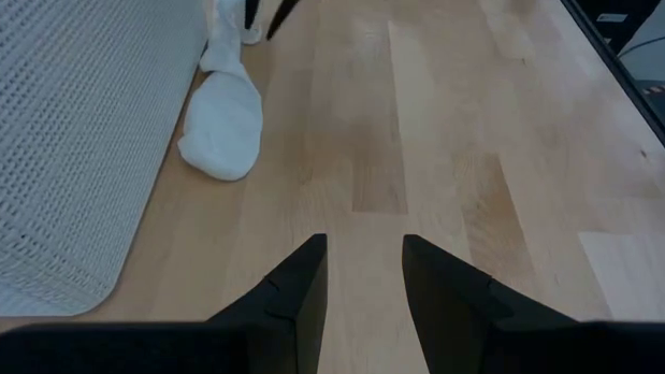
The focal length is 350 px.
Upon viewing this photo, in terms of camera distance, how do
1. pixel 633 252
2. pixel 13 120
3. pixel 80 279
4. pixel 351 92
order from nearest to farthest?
1. pixel 13 120
2. pixel 80 279
3. pixel 633 252
4. pixel 351 92

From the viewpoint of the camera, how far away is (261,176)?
0.935ft

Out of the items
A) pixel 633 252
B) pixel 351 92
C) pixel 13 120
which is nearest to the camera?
pixel 13 120

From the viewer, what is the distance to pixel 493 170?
0.977 ft

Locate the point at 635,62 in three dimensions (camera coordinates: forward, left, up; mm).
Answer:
(1870, -1647, 674)

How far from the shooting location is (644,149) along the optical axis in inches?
12.46

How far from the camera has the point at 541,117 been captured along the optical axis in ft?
1.110

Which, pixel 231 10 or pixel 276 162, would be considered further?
pixel 231 10

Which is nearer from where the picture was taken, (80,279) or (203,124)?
(80,279)

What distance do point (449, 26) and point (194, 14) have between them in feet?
0.974

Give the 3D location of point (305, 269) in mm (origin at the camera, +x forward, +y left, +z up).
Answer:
(80, 6, -19)

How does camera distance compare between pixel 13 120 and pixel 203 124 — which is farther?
pixel 203 124

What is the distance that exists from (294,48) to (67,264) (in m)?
0.304

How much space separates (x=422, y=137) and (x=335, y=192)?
102 millimetres

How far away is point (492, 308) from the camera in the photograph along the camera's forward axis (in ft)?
0.205

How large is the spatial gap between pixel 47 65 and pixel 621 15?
800mm

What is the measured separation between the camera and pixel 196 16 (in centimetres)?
33.9

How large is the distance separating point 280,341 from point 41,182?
167mm

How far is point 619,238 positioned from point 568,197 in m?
0.045

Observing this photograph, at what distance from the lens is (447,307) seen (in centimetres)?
7.4

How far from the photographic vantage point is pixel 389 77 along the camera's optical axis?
36.7 cm

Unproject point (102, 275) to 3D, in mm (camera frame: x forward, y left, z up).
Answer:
(213, 142, -55)

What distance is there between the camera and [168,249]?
245 millimetres
